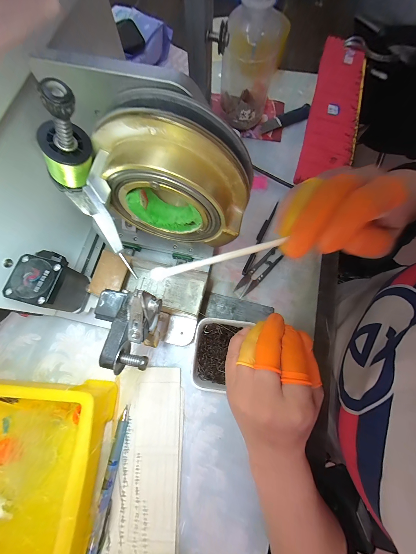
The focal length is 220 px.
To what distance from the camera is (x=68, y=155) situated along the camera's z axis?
0.416 ft

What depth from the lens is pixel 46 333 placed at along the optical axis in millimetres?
282

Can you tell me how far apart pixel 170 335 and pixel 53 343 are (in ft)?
0.51

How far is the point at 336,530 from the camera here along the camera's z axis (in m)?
0.18

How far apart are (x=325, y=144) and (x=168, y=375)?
404 mm

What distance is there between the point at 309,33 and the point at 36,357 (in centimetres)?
72.1

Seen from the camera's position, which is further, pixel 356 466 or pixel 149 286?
pixel 149 286

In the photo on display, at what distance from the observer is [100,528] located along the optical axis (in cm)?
21.8

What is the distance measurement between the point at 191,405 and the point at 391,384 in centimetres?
20.2

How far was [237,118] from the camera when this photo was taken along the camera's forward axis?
0.35 metres

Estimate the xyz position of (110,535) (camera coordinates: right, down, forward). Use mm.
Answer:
(-102, 270, 224)

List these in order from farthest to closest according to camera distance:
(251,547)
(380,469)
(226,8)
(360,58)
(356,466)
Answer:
1. (226,8)
2. (360,58)
3. (251,547)
4. (356,466)
5. (380,469)

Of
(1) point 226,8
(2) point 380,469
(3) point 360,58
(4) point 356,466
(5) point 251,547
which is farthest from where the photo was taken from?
(1) point 226,8

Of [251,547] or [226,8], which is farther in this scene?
[226,8]

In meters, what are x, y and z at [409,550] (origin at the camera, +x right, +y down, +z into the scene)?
(0.127, 0.173, 0.136)

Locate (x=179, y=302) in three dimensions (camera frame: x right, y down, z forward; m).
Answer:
(-0.035, 0.032, 0.272)

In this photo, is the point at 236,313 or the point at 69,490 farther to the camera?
the point at 236,313

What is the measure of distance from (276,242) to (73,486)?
25.7 centimetres

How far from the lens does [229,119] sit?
35.5cm

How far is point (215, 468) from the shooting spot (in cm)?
24.3

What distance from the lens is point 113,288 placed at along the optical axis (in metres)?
0.24

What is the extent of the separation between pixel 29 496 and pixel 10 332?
18.2 centimetres

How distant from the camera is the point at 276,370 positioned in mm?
154
